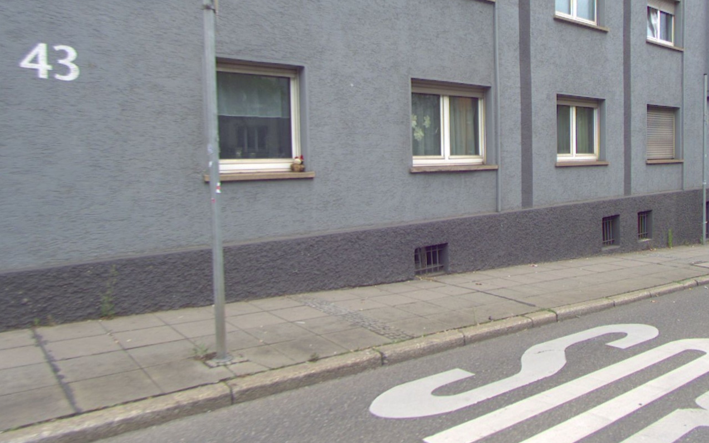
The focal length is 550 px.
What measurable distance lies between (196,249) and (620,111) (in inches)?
367

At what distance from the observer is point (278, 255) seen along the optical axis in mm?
6580

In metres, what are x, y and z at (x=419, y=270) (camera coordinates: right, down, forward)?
(0.97, 0.70, 8.18)

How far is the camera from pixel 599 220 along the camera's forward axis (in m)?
10.8

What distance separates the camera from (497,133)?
8932mm

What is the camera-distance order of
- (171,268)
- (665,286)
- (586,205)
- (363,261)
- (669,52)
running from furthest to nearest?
(669,52), (586,205), (665,286), (363,261), (171,268)

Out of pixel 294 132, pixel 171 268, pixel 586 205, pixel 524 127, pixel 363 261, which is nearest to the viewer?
pixel 171 268

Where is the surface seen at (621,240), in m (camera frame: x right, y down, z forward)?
(5.72, 0.40, 11.49)

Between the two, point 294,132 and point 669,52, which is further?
point 669,52

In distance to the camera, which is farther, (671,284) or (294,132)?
(671,284)

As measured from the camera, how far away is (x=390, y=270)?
7.64 metres

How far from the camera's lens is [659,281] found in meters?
8.12

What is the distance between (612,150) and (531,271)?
14.2 ft

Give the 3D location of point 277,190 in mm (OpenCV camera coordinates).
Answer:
(-905, -354, 6620)

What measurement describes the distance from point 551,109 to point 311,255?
560 centimetres

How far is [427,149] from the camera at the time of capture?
28.1ft

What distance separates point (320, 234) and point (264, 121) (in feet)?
10.3

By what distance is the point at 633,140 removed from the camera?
38.1 feet

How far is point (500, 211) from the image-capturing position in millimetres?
8953

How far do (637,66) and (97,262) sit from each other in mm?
11260

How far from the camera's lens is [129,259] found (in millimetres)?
5638

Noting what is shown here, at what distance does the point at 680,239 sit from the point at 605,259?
15.0ft

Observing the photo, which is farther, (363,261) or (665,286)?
(665,286)
